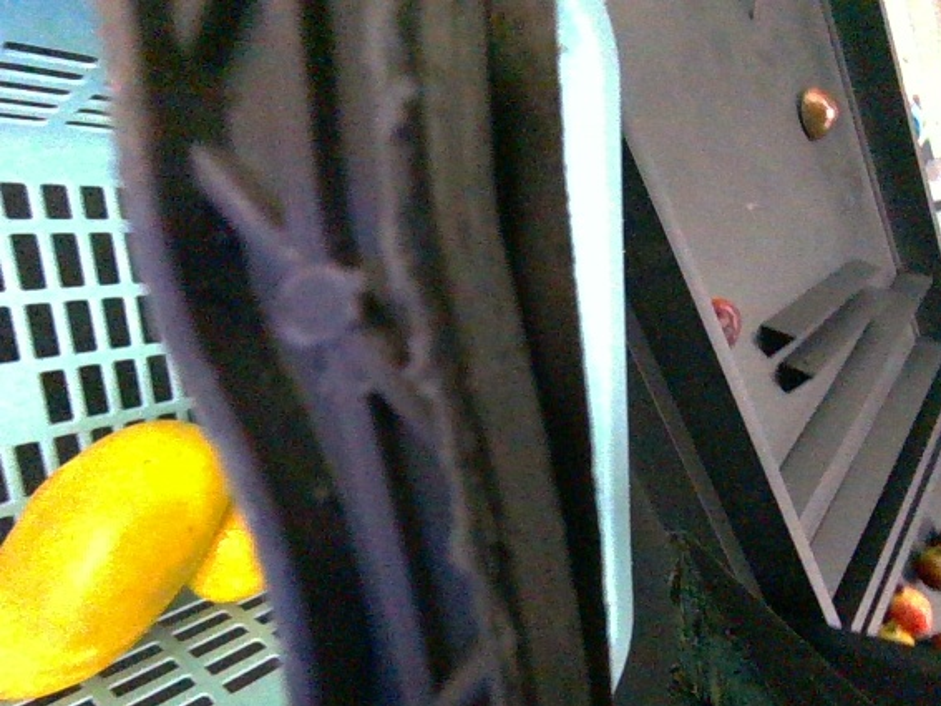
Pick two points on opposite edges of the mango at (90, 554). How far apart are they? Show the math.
Actual size: about 6.3 cm
Endpoints: (31, 496), (155, 619)
Size in pixels = sqrt((155 - 31)^2 + (619 - 496)^2) = 175 px
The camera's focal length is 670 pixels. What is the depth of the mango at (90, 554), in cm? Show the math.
Distance = focal length * actual size / size in pixels = 670 * 6.3 / 175 = 24.1 cm
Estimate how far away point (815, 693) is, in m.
0.07
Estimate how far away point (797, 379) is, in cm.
93.0
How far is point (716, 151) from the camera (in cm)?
82.7
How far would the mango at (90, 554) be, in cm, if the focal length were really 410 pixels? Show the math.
Distance = focal length * actual size / size in pixels = 410 * 6.3 / 175 = 14.8 cm
